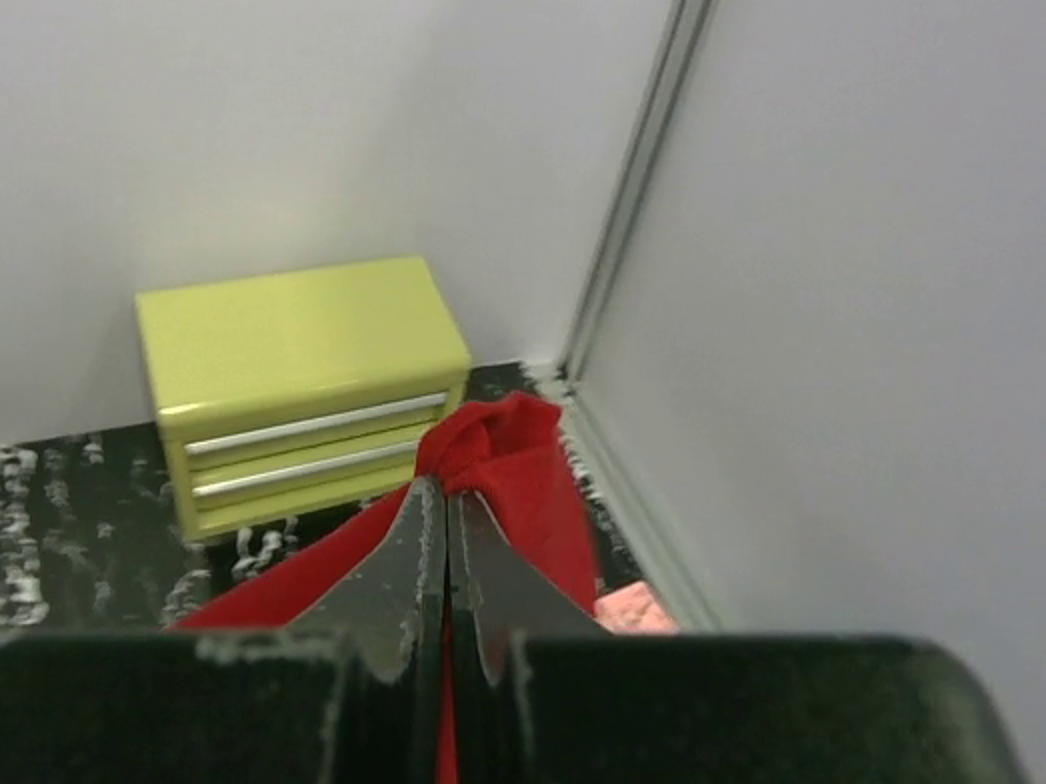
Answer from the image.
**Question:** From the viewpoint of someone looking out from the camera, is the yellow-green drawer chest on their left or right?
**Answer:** Left.

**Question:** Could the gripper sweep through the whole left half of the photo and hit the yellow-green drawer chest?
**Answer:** Yes.

